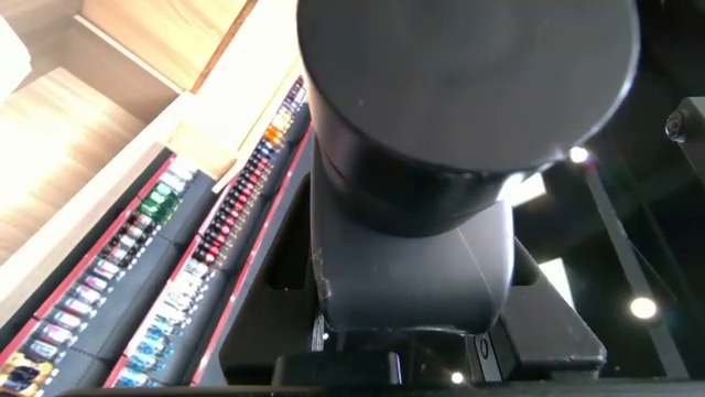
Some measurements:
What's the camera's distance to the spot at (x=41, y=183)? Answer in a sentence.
It's roughly 58.1 centimeters from the lens.
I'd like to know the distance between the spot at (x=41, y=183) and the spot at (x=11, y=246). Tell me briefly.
Just about 11.9 centimeters.
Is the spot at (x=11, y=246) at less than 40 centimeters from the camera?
No.
